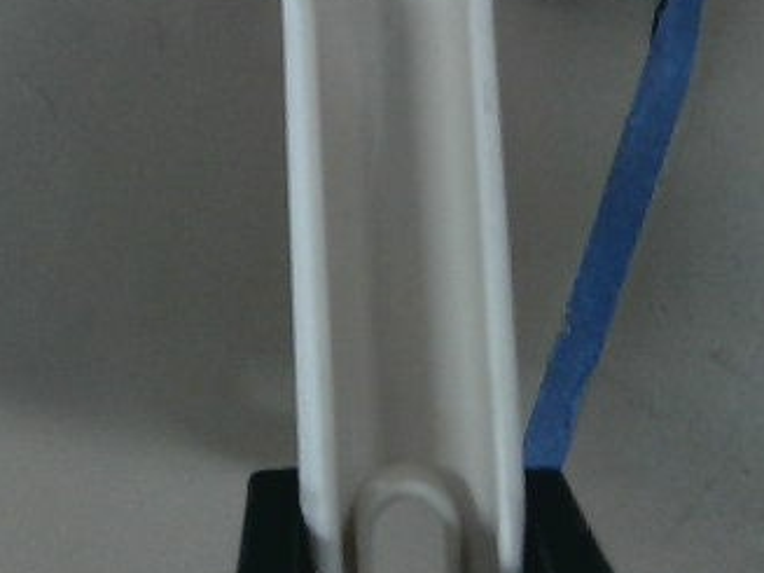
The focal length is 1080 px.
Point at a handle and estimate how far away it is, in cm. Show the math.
Position in the image: (405, 375)
Edge pixels: (295, 327), (509, 313)
Span in pixels = √((509 - 295)² + (327 - 313)²) = 214 px
Real span ≈ 2.9 cm
Depth = focal length × real span / span in pixels = 1080 × 2.9 / 214 = 14.6 cm
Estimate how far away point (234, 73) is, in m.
0.226
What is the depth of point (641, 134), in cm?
22.8
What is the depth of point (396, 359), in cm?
15.3
